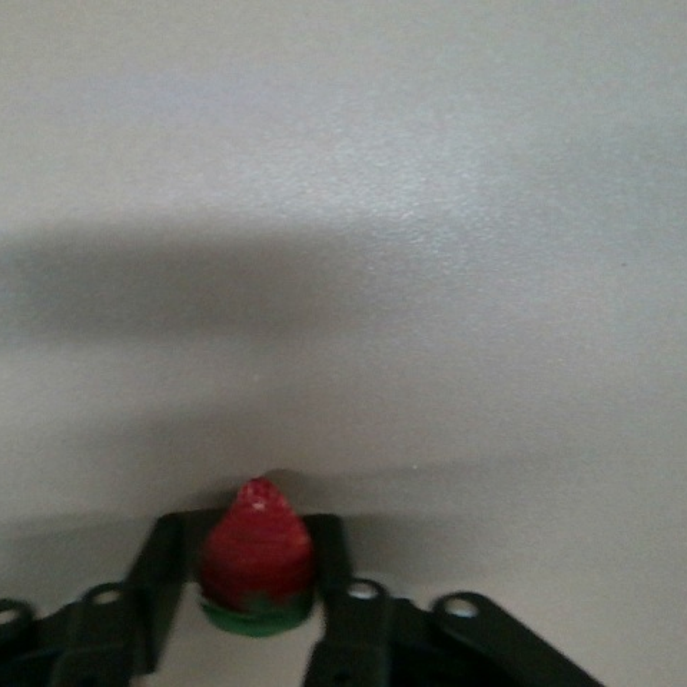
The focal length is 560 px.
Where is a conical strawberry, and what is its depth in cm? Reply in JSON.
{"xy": [256, 571], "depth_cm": 13.1}
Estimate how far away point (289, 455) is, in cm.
15.0
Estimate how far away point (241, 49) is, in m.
0.13
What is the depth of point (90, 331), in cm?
14.1
